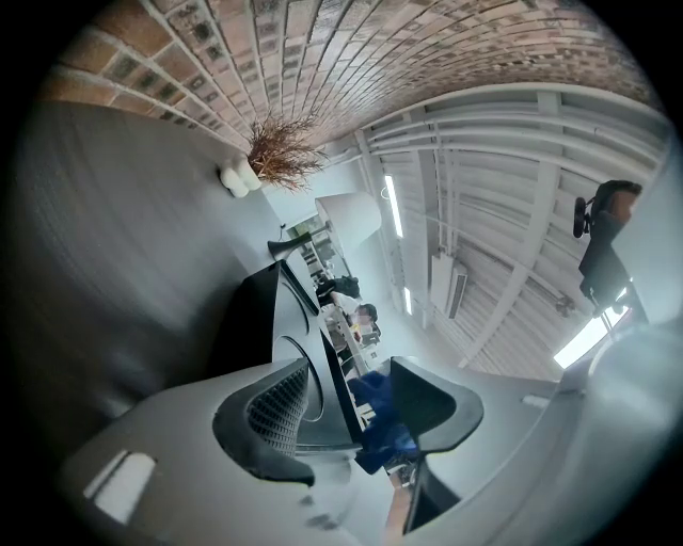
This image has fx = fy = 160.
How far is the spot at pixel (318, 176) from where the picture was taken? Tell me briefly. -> 3.13 metres.
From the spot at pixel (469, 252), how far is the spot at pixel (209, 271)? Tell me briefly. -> 2.96 metres
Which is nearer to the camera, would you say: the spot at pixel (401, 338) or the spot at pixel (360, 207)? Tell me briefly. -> The spot at pixel (360, 207), it seems.
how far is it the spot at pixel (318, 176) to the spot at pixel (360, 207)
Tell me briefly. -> About 3.34 metres, straight-line.
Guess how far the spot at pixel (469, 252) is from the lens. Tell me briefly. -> Roughly 2.18 metres from the viewpoint.
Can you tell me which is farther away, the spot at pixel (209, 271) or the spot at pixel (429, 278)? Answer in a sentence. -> The spot at pixel (429, 278) is farther.
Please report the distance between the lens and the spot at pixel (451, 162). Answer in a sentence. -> The depth is 1.60 metres.
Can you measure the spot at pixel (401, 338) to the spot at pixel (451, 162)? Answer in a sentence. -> I'd say 4.18 metres.
